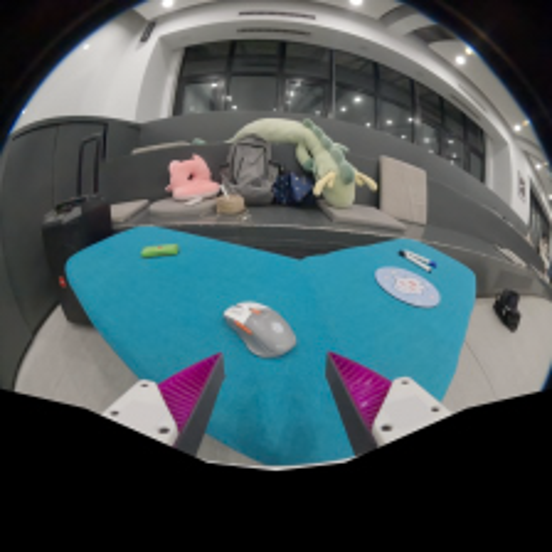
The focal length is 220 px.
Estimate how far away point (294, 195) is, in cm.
119.1
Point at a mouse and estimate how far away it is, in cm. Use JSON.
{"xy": [262, 328], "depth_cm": 29.4}
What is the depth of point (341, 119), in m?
2.220
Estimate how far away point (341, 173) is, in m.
1.025
